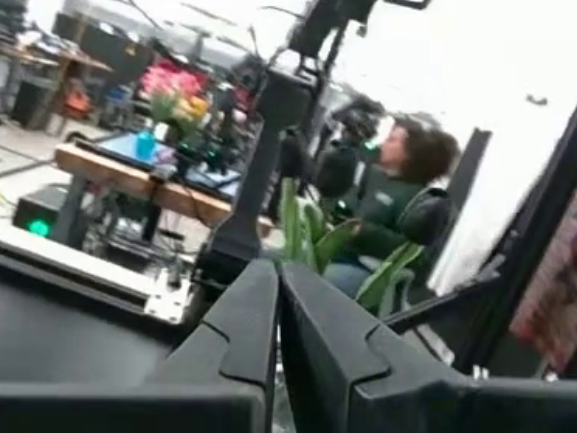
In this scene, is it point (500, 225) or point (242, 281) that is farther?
point (500, 225)

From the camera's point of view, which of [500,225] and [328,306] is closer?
[328,306]

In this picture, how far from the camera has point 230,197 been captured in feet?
5.830

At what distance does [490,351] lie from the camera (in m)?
0.714

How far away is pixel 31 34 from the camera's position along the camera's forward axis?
16.639ft

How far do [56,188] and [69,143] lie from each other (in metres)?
0.718

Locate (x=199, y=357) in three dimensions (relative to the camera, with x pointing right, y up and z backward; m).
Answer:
(-0.012, -0.018, -0.064)

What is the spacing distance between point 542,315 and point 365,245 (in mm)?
1538

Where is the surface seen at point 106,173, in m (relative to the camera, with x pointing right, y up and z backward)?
(-0.608, 0.144, -1.618)

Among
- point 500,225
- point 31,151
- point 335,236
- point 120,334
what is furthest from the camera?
point 31,151

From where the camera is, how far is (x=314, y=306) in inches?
3.22

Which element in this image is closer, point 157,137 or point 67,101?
point 157,137

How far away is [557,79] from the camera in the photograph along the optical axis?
4041mm

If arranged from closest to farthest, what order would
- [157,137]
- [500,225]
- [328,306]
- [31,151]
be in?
[328,306]
[157,137]
[500,225]
[31,151]

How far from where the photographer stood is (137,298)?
2.319 ft

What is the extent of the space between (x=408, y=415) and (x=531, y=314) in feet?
11.120

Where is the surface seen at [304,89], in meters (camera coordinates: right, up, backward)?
(0.021, 0.178, -0.703)

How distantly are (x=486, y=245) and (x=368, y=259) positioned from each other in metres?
1.834

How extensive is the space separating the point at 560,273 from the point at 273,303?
10.750 feet

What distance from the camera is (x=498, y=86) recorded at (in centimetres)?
420.2

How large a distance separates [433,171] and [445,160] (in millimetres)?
62

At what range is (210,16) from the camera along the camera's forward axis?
5113 millimetres

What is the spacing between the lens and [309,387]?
0.080 metres
